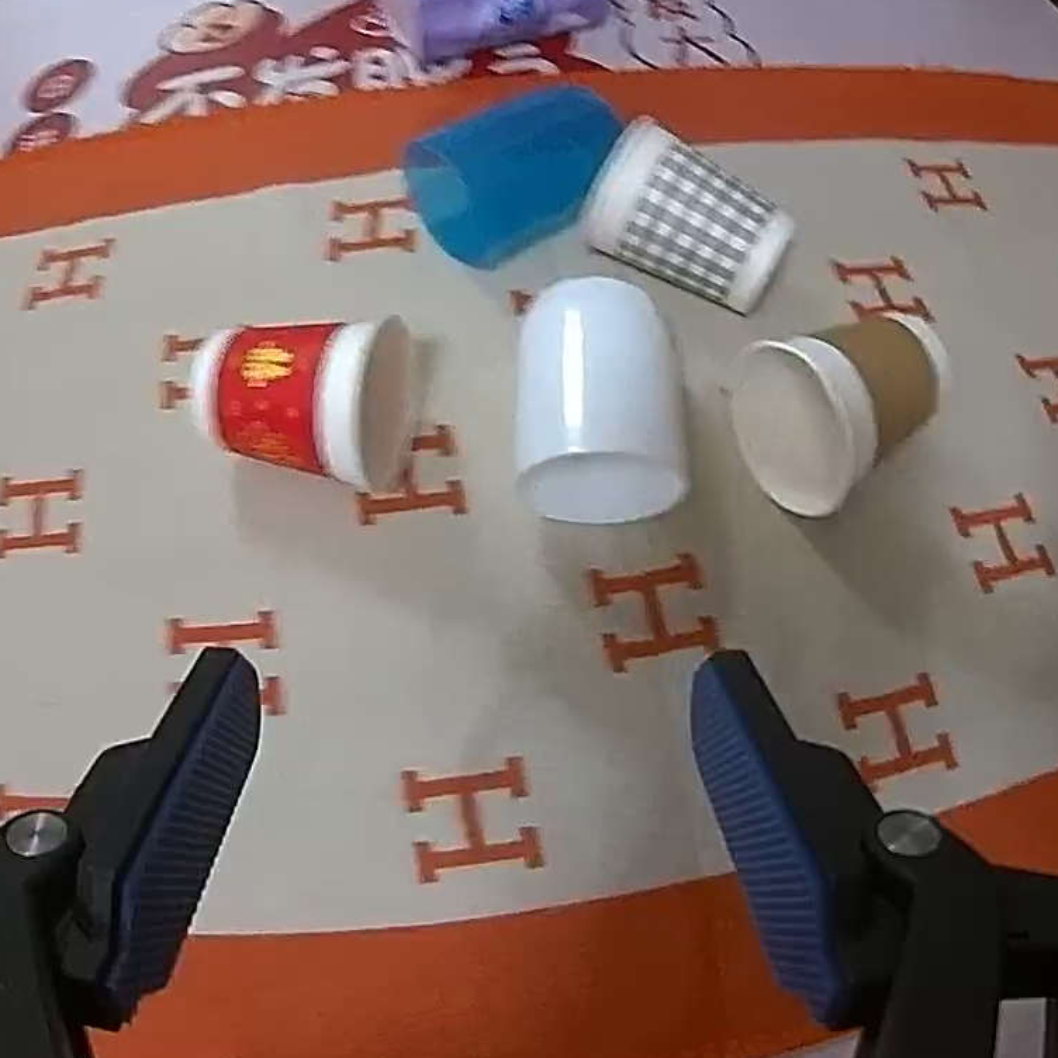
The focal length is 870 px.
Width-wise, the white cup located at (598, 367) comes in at 6.6 cm.
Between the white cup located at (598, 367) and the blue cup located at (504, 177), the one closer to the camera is the white cup.
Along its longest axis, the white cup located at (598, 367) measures 10.4 cm.
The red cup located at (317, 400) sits 32.9 cm from the camera.
